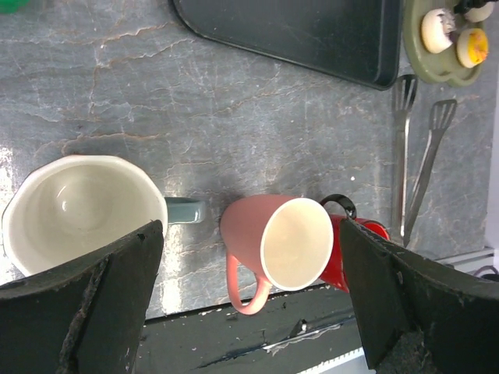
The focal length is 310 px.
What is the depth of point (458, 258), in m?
0.638
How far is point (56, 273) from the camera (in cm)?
8.5
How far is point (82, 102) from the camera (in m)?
0.262
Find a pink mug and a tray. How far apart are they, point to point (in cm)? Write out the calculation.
Pink mug: pixel (277, 235), depth ≈ 32.4 cm
Tray: pixel (347, 39), depth ≈ 42.4 cm
Gap across the image ≈ 27.9 cm
Depth gap = 42.4 - 32.4 = 10.0 cm
Straight-line distance = √(gap across the image² + depth gap²) = √(27.9² + 10.0²) = 29.6 cm
